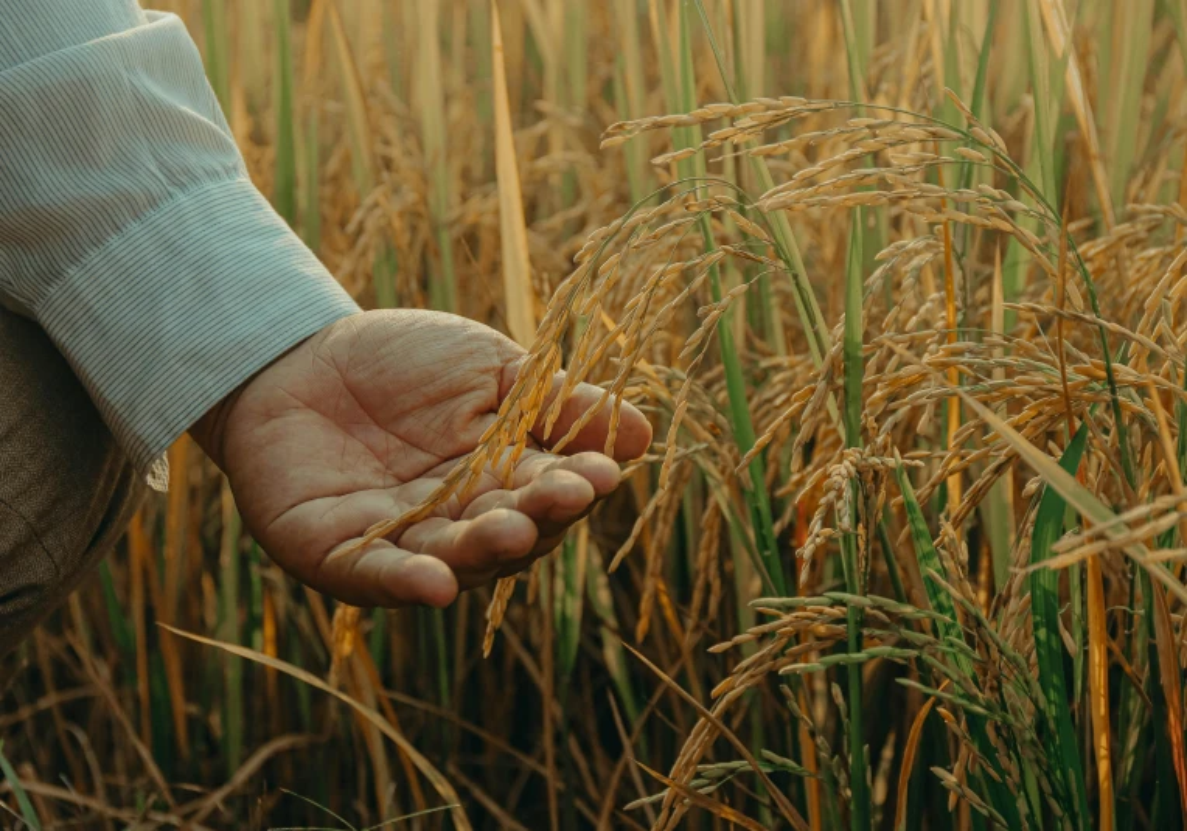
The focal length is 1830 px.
How much is the distance from the shirt cuff at pixel column 187, row 312 to the spot at pixel column 30, row 90? No need to be exact. 9 cm
the depth at the shirt cuff at pixel column 187, row 312? No need to be exact. 66 cm
What is the true 3D distance from the spot at pixel column 61, row 61 to the spot at pixel column 496, row 549? No need to be exact. 24 cm
